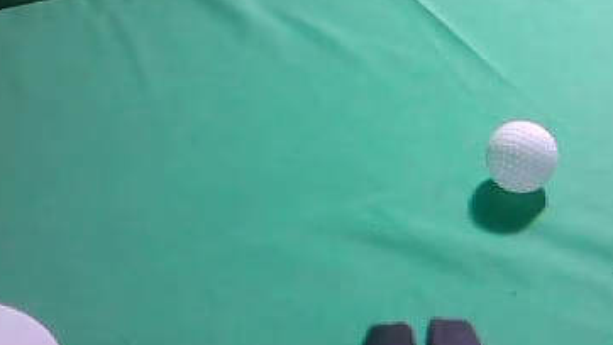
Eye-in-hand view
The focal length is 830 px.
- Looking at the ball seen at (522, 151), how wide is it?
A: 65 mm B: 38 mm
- B
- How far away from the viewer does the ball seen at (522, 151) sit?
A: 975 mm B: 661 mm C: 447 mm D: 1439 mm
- C
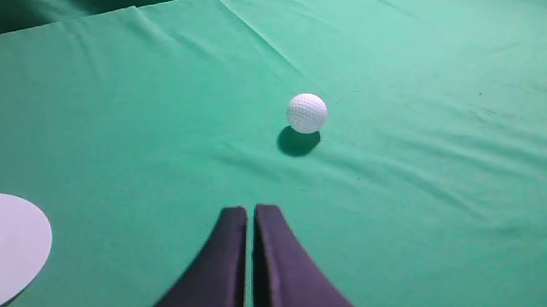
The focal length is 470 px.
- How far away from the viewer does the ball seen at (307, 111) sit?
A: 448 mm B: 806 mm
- A
